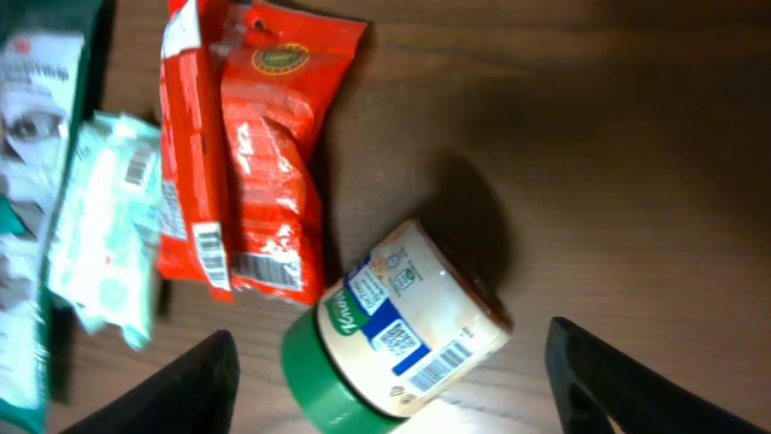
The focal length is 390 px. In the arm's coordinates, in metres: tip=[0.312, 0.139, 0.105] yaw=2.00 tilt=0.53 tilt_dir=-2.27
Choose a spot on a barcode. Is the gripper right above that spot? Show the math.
Barcode: pixel (455, 353)
Where the gripper would land: (415, 317)
Gap right in the picture ≈ 0.015 m
Gap up in the picture ≈ -0.013 m
Picture right, in the arm's axes = (cos(yaw), sin(yaw)) = (cos(2.00), sin(2.00)) = (-0.416, 0.909)
Picture up, in the arm's axes = (-sin(yaw), cos(yaw)) = (-0.909, -0.416)
Move = gap right × picture right + gap up × picture up = 0.015 × (-0.416, 0.909) + (-0.013) × (-0.909, -0.416) = (0.006, 0.019) m
Goal = tip + move = (0.312, 0.139) + (0.006, 0.019) = (0.318, 0.158) m
Distance to move = √(0.006² + 0.019²) = 0.01992 m
Lined up (within 0.02 m)? 0.01992 < 0.02, so yes
